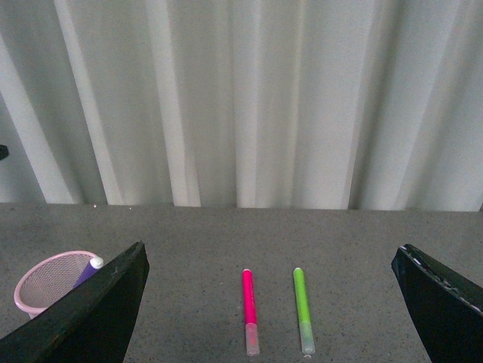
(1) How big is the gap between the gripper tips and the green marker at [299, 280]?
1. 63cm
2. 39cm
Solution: 2
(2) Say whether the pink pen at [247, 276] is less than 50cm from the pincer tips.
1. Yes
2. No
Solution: 1
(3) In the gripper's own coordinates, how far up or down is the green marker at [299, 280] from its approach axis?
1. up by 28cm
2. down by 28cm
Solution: 2
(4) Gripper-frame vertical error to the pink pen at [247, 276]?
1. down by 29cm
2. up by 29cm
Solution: 1
